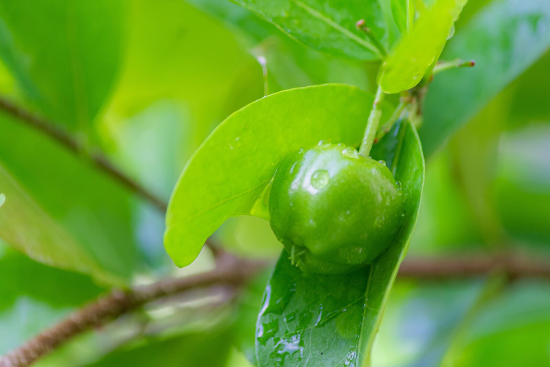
(1) Could you estimate how far the fruit stem near x=372, y=123 is from the camera, in centimetres? Return JSON.
Solution: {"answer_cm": 11.3}
(2) Measure the width of the green fruit near x=334, y=208 from the image. (in centimetres) Return JSON.
Solution: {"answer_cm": 1.7}
(3) What's the distance from my viewpoint to the glossy green leaf near x=255, y=157, in centimetres? Return JSON.
Solution: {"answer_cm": 10.7}
